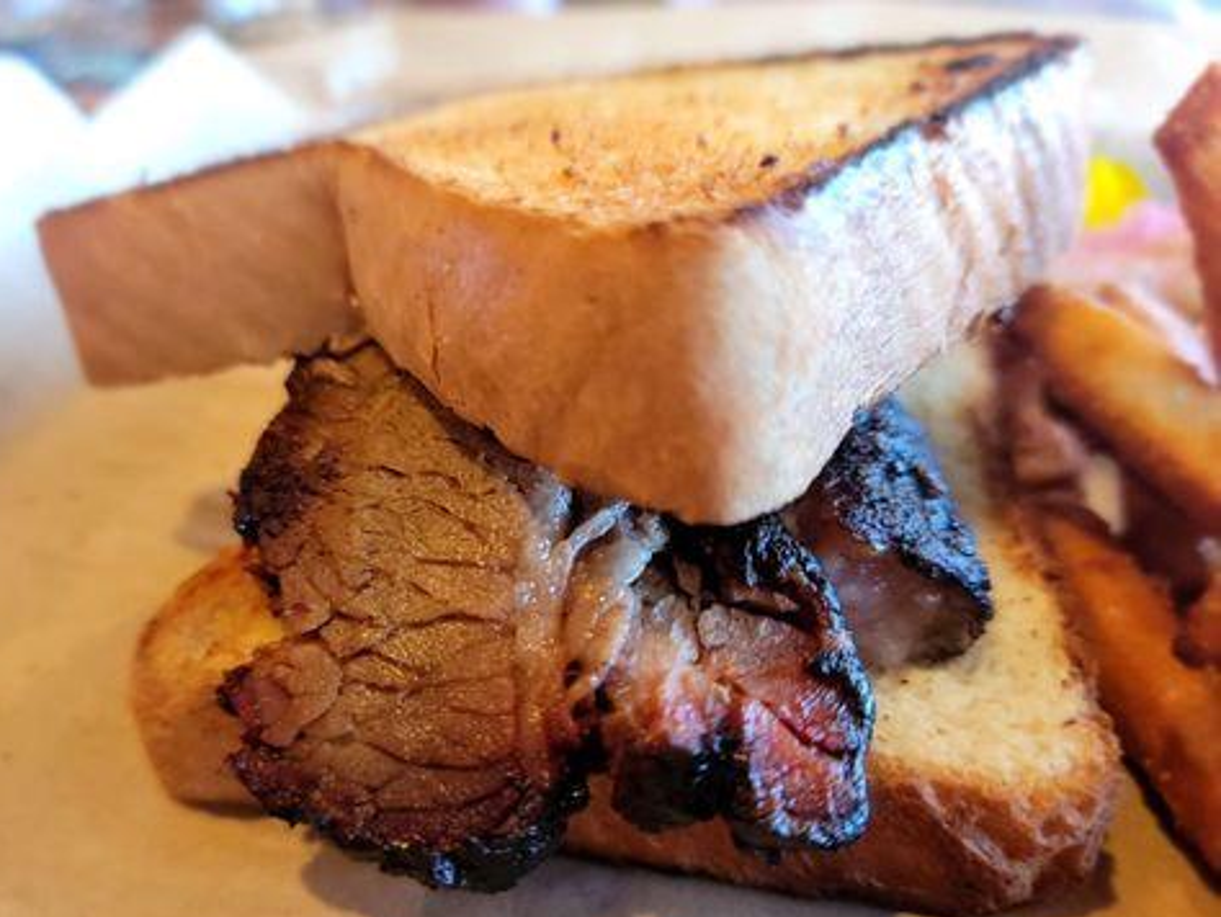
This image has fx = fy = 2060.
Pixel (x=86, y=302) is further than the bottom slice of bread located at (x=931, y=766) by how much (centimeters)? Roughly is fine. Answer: 6 cm
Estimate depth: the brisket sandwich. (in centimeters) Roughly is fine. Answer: 22 cm
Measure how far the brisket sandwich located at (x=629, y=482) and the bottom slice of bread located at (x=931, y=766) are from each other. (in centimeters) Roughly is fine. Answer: 5 cm
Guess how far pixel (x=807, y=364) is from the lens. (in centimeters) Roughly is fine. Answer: 22 cm
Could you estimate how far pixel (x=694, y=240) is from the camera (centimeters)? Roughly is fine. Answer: 21 cm
